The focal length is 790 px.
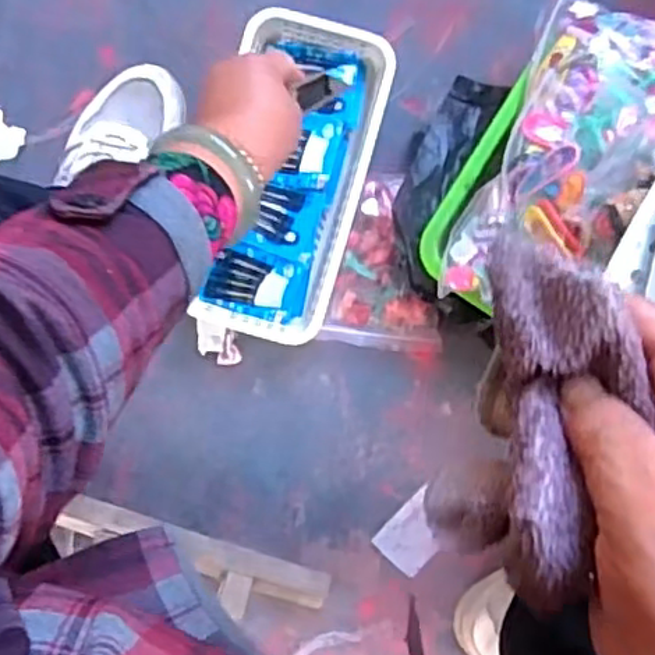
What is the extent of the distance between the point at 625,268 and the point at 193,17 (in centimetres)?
42.6

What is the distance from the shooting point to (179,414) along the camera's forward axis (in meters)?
0.731

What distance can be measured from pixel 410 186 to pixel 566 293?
1.400ft

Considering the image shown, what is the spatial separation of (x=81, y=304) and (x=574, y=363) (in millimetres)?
196

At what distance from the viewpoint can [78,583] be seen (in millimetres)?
395

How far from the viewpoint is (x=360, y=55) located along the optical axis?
2.275ft

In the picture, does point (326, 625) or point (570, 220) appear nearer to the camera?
point (570, 220)

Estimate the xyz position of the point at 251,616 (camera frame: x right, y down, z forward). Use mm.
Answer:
(-75, 276, 749)

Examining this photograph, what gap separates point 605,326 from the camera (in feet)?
0.786

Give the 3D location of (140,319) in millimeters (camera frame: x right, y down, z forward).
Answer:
(-88, -3, 361)

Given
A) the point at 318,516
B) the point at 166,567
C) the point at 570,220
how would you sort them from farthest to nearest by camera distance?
the point at 318,516, the point at 570,220, the point at 166,567

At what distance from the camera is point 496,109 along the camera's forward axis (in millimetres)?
650

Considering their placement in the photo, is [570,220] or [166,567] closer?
[166,567]

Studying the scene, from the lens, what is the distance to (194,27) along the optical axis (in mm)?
693

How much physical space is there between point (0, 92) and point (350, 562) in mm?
543

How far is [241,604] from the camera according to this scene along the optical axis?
70.2 centimetres

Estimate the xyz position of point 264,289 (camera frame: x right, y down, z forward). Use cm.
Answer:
(-5.9, -3.4, 70.1)

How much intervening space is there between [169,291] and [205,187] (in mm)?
72

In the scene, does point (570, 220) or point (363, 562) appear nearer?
point (570, 220)

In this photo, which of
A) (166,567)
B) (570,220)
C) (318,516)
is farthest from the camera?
(318,516)

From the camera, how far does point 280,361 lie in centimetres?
73.0

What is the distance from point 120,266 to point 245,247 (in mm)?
334

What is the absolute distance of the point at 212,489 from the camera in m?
0.739
